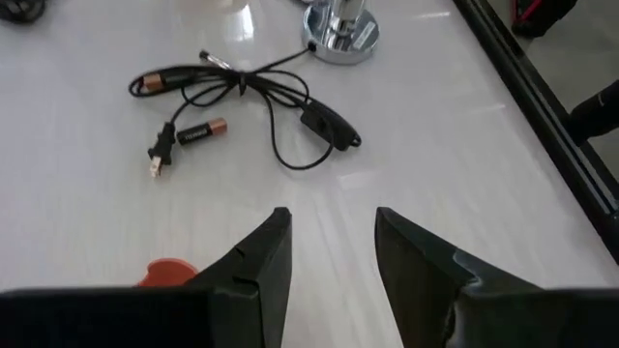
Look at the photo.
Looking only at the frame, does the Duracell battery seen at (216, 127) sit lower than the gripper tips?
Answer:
No.
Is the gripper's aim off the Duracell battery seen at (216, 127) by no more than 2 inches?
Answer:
No.
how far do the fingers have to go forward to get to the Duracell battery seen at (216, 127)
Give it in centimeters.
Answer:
22.1 centimeters along the approach axis.
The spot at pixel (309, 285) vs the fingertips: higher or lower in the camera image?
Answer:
The spot at pixel (309, 285) is lower in the camera image.
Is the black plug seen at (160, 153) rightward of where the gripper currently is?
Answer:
No.
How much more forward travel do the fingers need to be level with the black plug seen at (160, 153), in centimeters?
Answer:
18.7 centimeters forward.
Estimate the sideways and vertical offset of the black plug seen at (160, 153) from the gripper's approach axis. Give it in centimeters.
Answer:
Move 15.0 centimeters left and 3.0 centimeters down.
